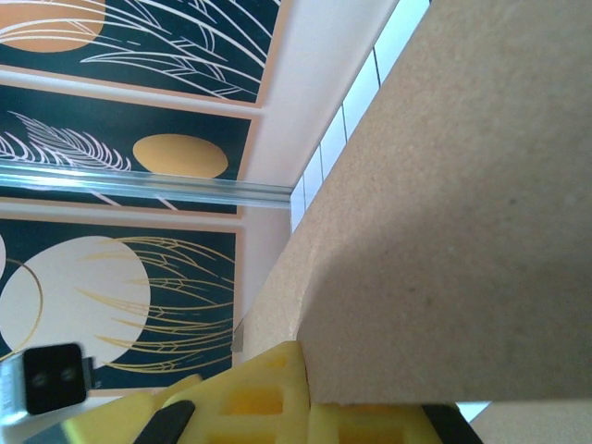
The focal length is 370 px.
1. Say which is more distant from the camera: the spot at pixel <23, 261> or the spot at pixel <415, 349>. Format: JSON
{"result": "spot at pixel <23, 261>"}
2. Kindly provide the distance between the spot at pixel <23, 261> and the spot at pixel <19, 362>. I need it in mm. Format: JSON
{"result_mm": 561}
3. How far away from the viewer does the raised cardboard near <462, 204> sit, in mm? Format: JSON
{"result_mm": 48}
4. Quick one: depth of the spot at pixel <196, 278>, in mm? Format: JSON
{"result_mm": 745}
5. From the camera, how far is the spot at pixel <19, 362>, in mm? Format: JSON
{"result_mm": 226}
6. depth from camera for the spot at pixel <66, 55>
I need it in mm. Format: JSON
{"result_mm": 480}
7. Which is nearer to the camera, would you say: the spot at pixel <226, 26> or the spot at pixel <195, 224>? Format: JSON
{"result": "spot at pixel <226, 26>"}
